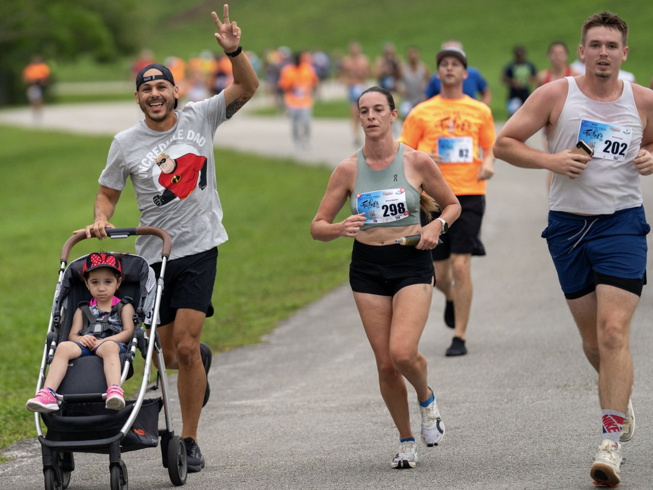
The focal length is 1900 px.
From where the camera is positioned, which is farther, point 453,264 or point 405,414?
point 453,264

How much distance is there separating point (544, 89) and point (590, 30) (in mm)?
453

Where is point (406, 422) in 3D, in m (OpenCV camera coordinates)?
(0.46, 1.03, 11.04)

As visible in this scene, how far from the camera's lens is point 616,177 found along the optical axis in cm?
1028

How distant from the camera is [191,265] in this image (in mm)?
11490

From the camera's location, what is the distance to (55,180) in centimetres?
4979

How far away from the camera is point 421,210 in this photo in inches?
462

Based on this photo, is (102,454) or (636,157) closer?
(636,157)

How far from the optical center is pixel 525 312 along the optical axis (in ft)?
62.5

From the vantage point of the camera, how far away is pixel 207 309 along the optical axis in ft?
38.2

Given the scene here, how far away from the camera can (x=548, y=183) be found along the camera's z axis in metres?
26.3

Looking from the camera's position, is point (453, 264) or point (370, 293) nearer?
point (370, 293)

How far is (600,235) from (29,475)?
383 cm

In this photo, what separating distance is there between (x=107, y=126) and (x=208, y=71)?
10588 millimetres

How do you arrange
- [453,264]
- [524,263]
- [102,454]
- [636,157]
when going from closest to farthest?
[636,157] < [102,454] < [453,264] < [524,263]

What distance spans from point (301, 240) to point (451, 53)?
13775mm

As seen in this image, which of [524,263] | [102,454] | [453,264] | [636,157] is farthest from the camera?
[524,263]

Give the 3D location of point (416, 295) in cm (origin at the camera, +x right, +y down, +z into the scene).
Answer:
(51, 29, 1077)

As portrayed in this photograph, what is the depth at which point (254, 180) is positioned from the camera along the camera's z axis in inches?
1640

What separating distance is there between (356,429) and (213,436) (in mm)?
1026

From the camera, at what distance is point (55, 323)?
35.3 feet

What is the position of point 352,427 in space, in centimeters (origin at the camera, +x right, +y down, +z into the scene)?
(18, 122, 1268)

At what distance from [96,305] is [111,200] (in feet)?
3.63
